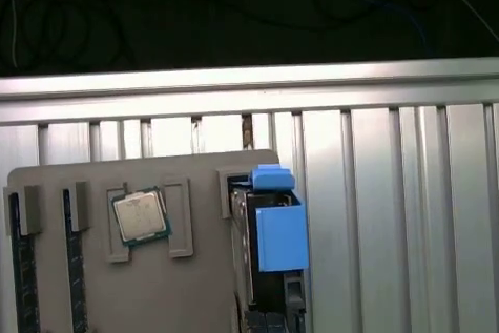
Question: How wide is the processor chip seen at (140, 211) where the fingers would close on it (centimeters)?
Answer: Somewhere near 3.4 cm.

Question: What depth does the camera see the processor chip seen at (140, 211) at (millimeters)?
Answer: 302 mm from the camera.

